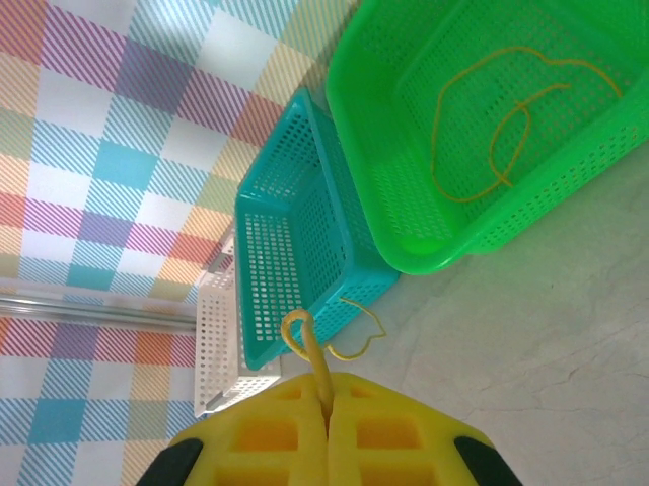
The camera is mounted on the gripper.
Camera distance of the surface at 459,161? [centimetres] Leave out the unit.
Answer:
43.2
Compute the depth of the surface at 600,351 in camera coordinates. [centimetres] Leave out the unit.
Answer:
28.8
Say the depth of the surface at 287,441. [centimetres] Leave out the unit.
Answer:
7.2
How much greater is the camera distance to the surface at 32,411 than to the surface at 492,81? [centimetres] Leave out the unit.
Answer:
37.7
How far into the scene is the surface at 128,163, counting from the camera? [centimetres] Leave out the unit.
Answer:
66.3
